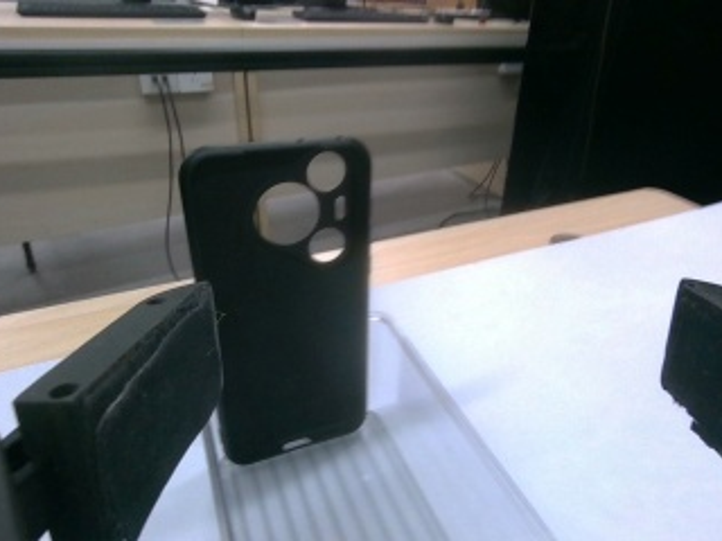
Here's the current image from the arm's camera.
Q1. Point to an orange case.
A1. No orange case in view, so I can't say.

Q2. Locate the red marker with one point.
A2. This image doesn't seem to have a red marker in it.

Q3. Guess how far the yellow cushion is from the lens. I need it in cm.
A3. This image doesn't seem to have a yellow cushion in it.

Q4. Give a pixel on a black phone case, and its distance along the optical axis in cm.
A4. x=283, y=305, 23 cm

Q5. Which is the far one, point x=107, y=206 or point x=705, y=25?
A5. point x=107, y=206

